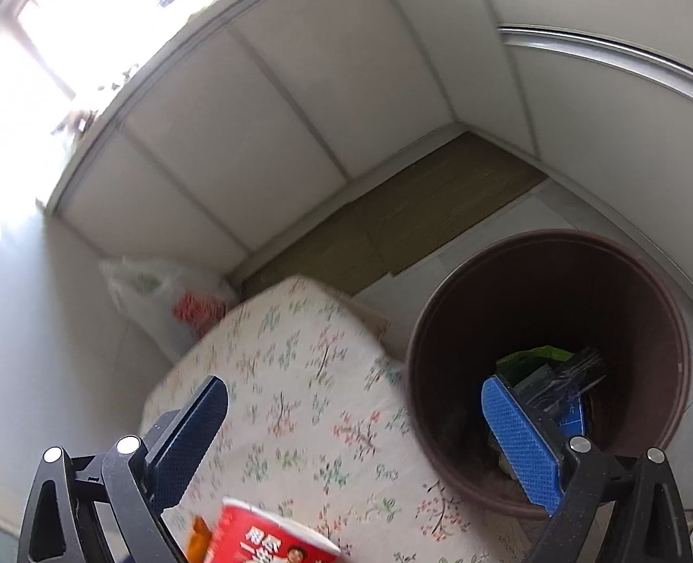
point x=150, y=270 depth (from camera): 828 millimetres
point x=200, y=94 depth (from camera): 653 millimetres
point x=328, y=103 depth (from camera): 763 millimetres
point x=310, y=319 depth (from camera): 417 millimetres
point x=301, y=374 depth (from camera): 364 millimetres
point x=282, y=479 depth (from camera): 288 millimetres
